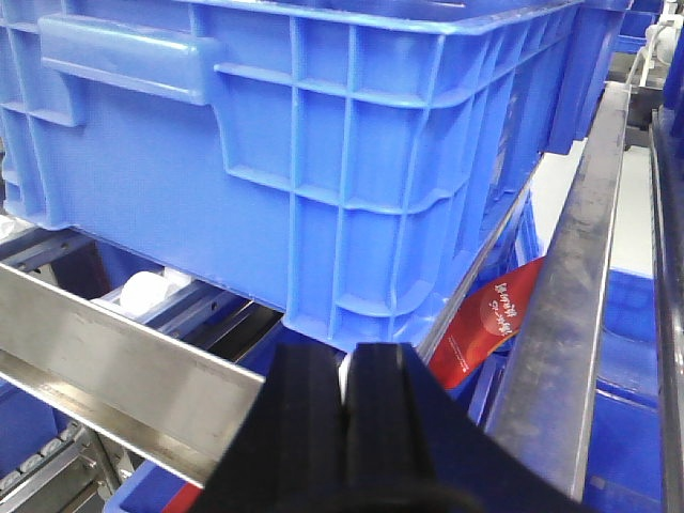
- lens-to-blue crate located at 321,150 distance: 237 millimetres
